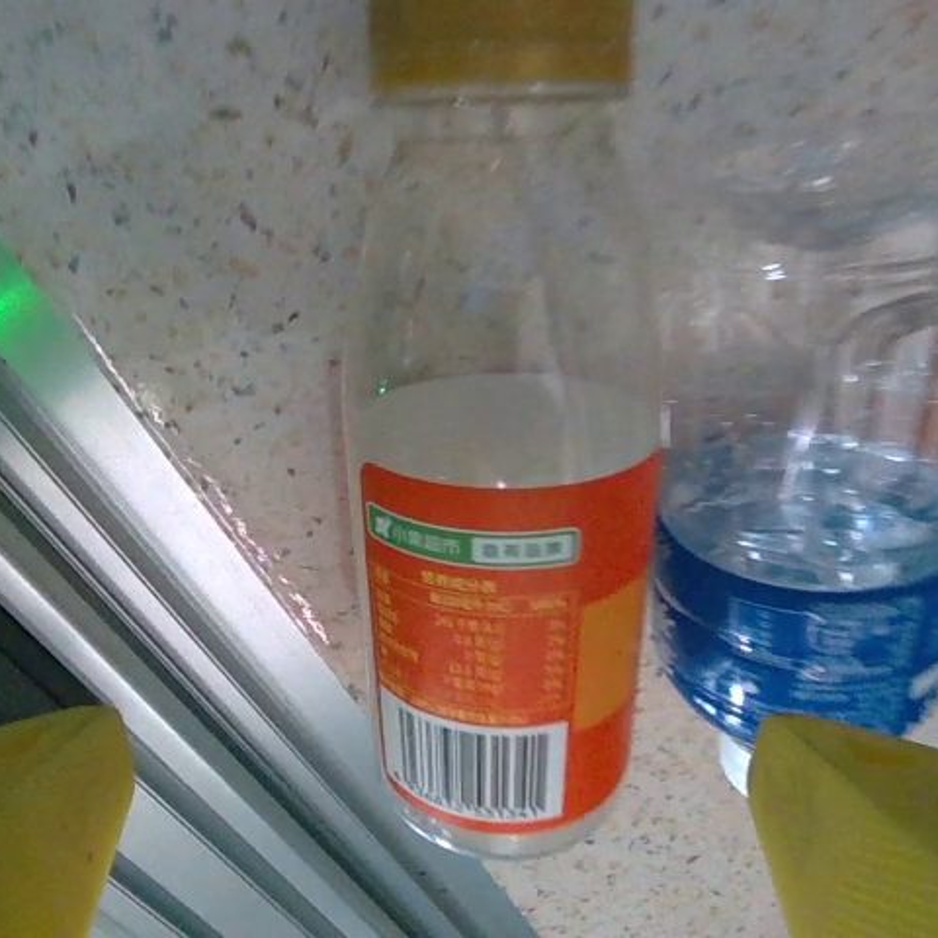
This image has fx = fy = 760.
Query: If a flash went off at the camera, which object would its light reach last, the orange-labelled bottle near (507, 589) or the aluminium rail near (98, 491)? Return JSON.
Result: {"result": "the aluminium rail"}
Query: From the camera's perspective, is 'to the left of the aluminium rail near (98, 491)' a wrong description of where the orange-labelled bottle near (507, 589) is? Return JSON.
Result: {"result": "yes"}
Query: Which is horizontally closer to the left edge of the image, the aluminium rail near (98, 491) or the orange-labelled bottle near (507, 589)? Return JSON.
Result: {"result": "the aluminium rail"}
